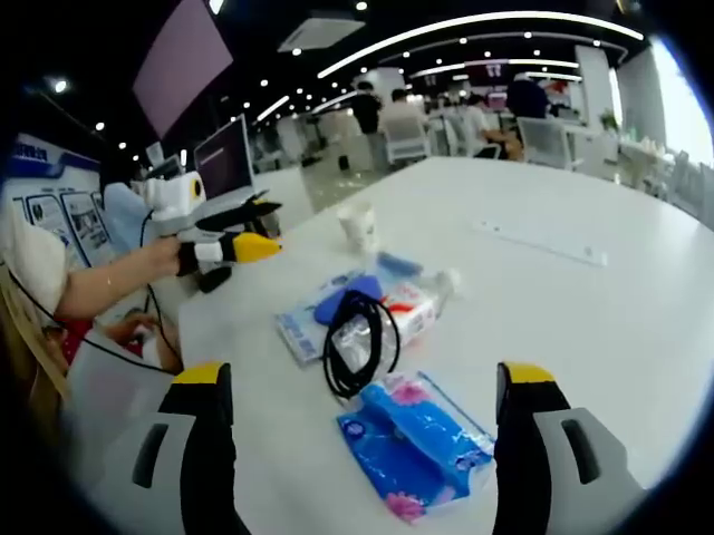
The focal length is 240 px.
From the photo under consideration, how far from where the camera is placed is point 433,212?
1.721 feet

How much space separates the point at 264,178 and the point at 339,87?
4.066m

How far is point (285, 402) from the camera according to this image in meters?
0.229

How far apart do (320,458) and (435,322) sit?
8.05 inches

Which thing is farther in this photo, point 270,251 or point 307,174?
point 307,174

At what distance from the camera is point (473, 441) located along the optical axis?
0.143 metres

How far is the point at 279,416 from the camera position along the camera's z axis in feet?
0.704

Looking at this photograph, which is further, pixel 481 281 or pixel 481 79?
pixel 481 79

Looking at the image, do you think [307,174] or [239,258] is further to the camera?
[307,174]

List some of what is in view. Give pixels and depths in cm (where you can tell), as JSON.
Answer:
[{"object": "red-white pack", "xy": [411, 309], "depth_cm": 24.2}, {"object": "cup", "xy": [360, 226], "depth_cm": 42.2}, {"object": "cable coil", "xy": [360, 340]}, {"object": "blue floral tissue packet", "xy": [415, 440], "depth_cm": 13.8}, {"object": "white table", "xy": [625, 322]}, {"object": "white power strip", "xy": [540, 242], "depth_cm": 33.2}]

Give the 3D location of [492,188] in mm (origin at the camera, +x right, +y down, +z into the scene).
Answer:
(364, -206, 561)

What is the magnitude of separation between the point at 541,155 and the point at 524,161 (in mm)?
186

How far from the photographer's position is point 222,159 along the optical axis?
0.607 meters

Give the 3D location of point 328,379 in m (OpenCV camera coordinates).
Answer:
(-0.037, 0.131, 0.242)

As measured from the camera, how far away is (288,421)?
208 mm

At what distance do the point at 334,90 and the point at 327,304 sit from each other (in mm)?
5735

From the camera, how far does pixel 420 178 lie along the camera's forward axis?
0.761 meters

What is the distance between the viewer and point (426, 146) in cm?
260.3
